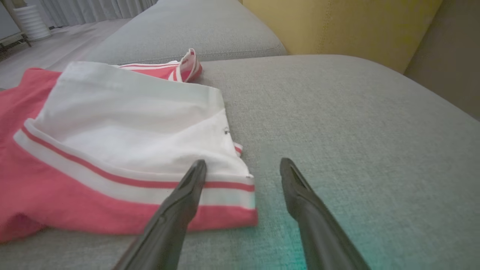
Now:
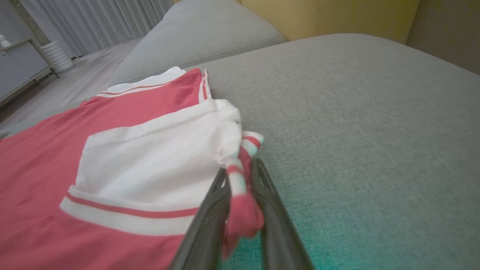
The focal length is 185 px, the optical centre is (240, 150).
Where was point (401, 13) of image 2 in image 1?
[405, 45]
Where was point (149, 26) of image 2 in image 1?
[141, 7]
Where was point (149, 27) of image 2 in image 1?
[141, 9]
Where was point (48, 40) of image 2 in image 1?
[24, 3]
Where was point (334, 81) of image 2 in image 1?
[353, 117]
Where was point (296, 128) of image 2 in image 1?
[312, 181]
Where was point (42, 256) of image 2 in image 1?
out of view
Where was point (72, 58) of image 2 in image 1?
[50, 28]
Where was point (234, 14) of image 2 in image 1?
[235, 13]
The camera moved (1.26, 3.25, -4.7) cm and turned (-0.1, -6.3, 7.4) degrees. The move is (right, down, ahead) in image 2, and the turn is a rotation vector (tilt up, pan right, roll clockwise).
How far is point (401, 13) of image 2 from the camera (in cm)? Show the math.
In image 1: (405, 45)
Lens distortion: too large to triangulate
Depth ≈ 44.1 cm
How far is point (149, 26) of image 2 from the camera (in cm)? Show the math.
In image 1: (141, 7)
Lens distortion: small
Corrected for the turn = (141, 7) rotated by (0.1, 6.3, -7.4) degrees = (149, 26)
Disparity in x = 149 − 149 = 0 px, too small to triangulate
Depth ≈ 294.2 cm
